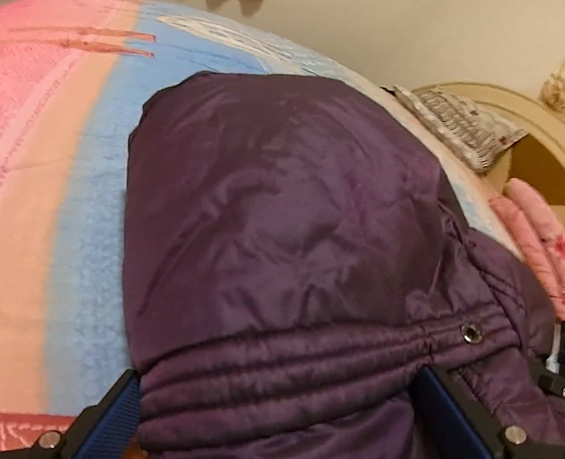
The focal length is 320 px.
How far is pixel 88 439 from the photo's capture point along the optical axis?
0.06 metres

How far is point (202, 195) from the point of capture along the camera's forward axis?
4.58 inches

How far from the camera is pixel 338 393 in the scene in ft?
0.28

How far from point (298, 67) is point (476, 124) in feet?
3.02

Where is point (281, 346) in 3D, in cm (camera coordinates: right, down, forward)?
(0.0, 3.4, 8.8)

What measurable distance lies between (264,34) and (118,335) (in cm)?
101.4

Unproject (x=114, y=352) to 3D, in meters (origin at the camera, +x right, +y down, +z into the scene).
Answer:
(-0.076, 0.053, 0.119)

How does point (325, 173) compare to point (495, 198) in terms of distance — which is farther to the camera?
point (495, 198)

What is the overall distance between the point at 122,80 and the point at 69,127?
0.361 ft

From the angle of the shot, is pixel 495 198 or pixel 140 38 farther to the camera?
pixel 495 198

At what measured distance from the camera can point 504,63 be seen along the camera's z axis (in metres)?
1.12

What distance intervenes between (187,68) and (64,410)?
1.303 feet

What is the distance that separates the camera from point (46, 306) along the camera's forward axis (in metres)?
0.12

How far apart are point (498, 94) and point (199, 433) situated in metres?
1.68

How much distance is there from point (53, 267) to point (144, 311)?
73 millimetres

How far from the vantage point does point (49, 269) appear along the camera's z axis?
5.01 inches

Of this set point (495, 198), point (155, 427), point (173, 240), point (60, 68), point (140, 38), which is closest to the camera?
point (155, 427)

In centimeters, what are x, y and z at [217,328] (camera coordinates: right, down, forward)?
(-1.9, 2.9, 8.9)

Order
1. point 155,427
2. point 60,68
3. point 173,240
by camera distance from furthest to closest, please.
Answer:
point 60,68, point 173,240, point 155,427

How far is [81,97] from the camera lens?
0.738 ft

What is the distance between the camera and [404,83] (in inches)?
66.43

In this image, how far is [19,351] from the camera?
9.4 centimetres
